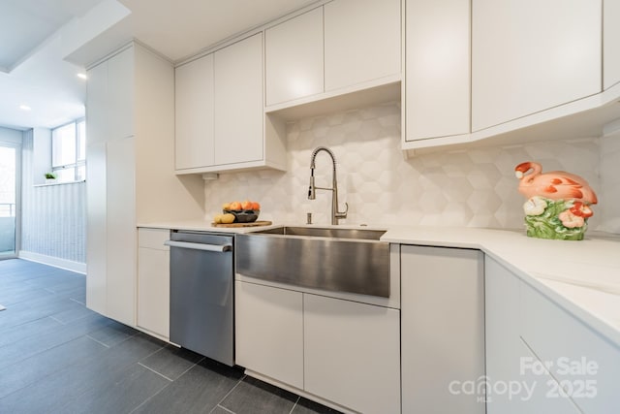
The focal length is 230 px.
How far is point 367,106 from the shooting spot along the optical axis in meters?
1.60

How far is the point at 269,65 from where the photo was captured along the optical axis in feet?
5.25

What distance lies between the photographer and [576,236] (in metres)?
0.87

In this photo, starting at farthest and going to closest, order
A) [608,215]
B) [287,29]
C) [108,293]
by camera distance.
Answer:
[108,293] > [287,29] > [608,215]

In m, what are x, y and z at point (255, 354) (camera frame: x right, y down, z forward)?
(-0.29, 0.79, 1.23)

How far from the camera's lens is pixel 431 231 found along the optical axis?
1.20 m

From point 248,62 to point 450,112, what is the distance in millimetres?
1409

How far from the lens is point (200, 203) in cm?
229

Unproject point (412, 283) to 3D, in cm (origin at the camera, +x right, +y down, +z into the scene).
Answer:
(41, 30, 91)

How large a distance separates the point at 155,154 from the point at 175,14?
1.01m

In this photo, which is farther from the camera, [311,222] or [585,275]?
[311,222]

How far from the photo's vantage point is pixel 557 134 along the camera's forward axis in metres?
1.07

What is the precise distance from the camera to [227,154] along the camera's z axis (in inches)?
71.0

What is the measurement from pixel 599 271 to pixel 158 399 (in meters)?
1.77

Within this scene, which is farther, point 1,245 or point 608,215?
point 1,245

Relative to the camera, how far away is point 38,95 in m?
3.00

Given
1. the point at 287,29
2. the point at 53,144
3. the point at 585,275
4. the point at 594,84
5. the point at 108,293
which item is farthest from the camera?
the point at 53,144

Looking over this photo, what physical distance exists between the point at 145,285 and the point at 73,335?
0.75 meters

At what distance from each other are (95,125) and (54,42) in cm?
89

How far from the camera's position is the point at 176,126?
6.78ft

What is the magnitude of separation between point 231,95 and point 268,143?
20.2 inches

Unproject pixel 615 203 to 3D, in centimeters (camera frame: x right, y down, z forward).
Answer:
(134, -2, 101)

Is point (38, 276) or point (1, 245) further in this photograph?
point (1, 245)
